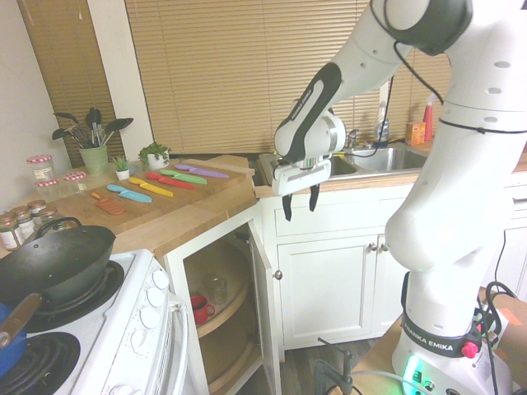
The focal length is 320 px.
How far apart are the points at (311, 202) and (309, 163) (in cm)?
16.6
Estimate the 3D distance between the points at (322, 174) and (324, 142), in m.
0.218
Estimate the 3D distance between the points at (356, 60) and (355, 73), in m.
0.022
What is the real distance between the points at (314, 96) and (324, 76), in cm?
4.6
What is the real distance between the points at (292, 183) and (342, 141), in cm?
19.2
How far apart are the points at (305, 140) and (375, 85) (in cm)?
18.2
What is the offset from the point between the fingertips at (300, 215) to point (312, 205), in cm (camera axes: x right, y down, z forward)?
3.6, -3.1, 0.2
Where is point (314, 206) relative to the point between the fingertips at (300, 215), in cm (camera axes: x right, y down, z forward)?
4.2, -2.5, 0.5
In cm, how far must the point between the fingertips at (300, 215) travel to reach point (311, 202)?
5.3
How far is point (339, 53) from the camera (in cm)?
61.6
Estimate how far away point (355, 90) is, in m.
0.622
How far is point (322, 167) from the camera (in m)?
0.959
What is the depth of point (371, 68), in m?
0.584
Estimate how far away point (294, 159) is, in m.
0.752
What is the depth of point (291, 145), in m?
0.731
